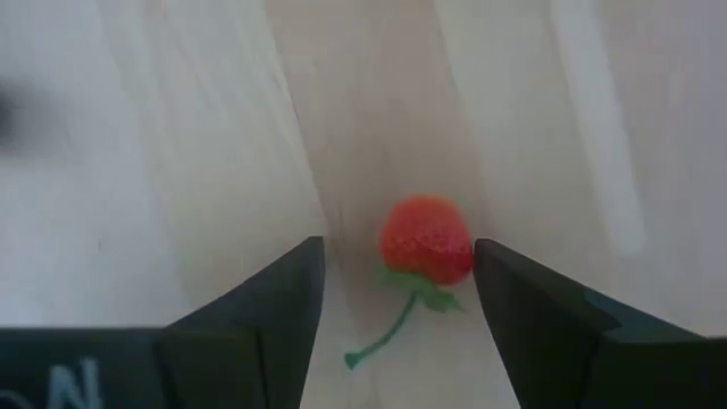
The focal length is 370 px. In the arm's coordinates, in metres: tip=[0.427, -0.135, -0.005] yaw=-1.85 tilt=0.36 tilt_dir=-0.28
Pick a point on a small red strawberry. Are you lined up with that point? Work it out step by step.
Small red strawberry: pixel (426, 240)
Going straight down, the gripper lands at: (397, 267)
Gap right in the picture ≈ 0.008 m
Gap up in the picture ≈ 0.009 m
Picture right, in the arm's axes = (cos(yaw), sin(yaw)) = (cos(-1.85), sin(-1.85)) = (-0.276, -0.961)
Picture up, in the arm's axes = (-sin(yaw), cos(yaw)) = (0.961, -0.276)
Move = gap right * picture right + gap up * picture up = 0.008 * (-0.276, -0.961) + 0.009 * (0.961, -0.276) = (0.006, -0.010) m
New position = tip + move = (0.427, -0.135) + (0.006, -0.010) = (0.433, -0.145) m
Length of the move = sqrt(0.006^2 + (-0.010)^2) = 0.012 m
Lined up (within 0.02 m)? 0.012 < 0.02, so yes
